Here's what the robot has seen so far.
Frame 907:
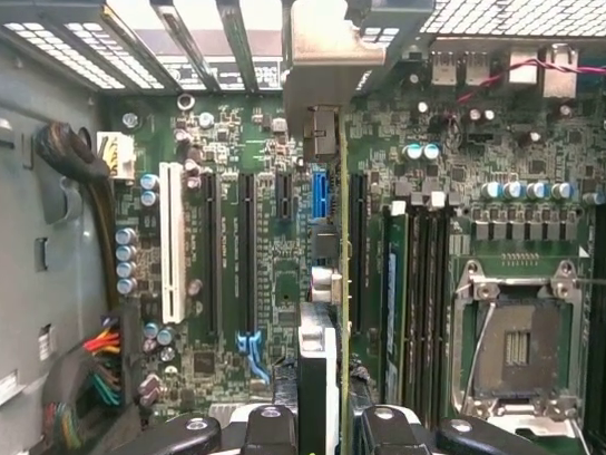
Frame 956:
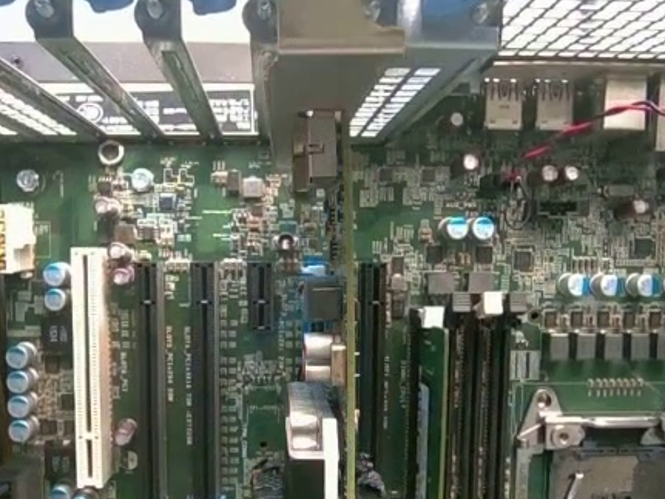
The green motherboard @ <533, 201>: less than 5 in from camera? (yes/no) no
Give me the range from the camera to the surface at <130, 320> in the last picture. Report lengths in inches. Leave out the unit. 8.6
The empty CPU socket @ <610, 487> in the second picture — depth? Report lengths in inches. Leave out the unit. 9.3
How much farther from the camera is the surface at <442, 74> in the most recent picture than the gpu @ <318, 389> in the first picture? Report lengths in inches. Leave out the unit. 0.9
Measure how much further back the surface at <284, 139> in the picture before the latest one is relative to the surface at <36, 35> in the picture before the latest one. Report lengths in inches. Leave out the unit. 3.5
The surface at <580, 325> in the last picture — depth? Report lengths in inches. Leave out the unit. 9.3
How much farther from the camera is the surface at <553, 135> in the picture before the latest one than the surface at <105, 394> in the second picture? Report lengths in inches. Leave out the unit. 1.5
